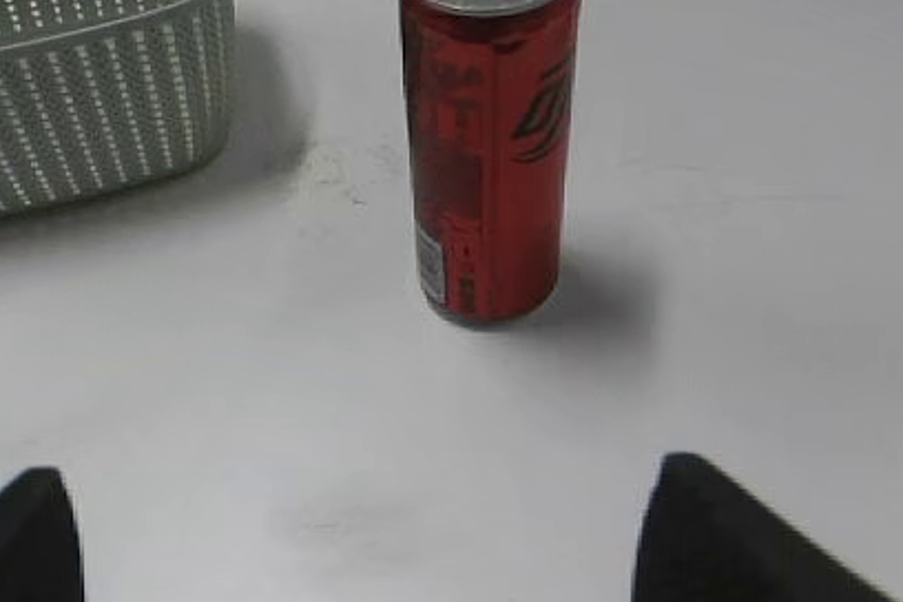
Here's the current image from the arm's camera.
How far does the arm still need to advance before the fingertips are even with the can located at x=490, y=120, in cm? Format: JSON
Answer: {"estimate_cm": 21.8}
